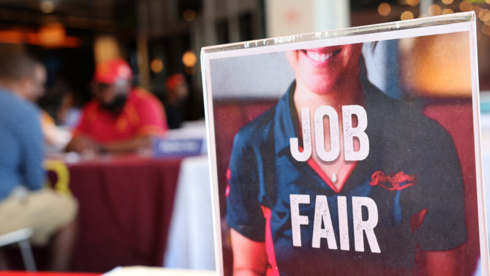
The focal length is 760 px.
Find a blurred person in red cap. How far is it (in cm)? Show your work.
Pixel: (118, 113)
Edges: (102, 151), (130, 69)
Span in pixels = sqrt((130 - 102)^2 + (151 - 69)^2) = 87 px
Actual span ≈ 49.2 cm
Distance = focal length * actual span / span in pixels = 760 * 49.2 / 87 = 429.8 cm
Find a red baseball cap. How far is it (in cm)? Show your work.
Pixel: (112, 71)
Edges: (94, 75), (130, 69)
Span in pixels = sqrt((130 - 94)^2 + (75 - 69)^2) = 36 px
Actual span ≈ 21.3 cm
Distance = focal length * actual span / span in pixels = 760 * 21.3 / 36 = 449.7 cm
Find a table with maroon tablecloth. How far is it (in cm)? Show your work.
Pixel: (122, 210)
Edges: (99, 271), (143, 157)
Span in pixels = sqrt((143 - 99)^2 + (271 - 157)^2) = 122 px
Actual span ≈ 57.5 cm
Distance = focal length * actual span / span in pixels = 760 * 57.5 / 122 = 358.2 cm
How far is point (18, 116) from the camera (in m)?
3.25
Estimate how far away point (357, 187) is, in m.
1.65
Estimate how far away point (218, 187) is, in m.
1.71
